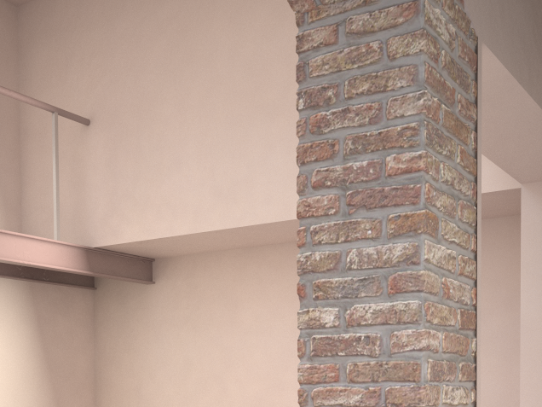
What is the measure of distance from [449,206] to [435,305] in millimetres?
309

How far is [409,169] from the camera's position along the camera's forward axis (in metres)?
2.14

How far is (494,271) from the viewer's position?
5003mm

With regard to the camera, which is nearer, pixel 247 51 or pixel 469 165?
pixel 469 165

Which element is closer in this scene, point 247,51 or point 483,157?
point 483,157

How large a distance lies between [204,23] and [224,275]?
1780mm

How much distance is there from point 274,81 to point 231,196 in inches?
30.6

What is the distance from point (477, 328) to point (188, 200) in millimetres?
3512

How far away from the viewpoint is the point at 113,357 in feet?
22.1

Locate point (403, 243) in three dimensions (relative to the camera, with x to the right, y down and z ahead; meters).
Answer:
(0.35, 0.11, 2.10)

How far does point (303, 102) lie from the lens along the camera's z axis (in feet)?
7.77

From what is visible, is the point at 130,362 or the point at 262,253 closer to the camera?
the point at 262,253

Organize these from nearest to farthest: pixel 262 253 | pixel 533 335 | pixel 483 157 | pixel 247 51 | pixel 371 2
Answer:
pixel 371 2
pixel 533 335
pixel 483 157
pixel 247 51
pixel 262 253

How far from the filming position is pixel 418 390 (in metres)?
1.99

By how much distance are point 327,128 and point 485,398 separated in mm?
3163

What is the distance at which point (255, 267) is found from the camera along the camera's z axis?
19.9 feet

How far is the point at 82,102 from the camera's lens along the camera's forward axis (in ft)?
21.0

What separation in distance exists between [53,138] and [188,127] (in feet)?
3.45

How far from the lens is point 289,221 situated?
518 centimetres

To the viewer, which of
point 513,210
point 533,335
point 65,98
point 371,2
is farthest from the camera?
point 65,98

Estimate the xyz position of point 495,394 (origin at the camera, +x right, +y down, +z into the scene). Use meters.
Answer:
(1.45, 1.19, 4.82)

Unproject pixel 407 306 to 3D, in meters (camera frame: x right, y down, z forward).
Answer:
(0.36, 0.27, 2.06)

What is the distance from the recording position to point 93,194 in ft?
20.3
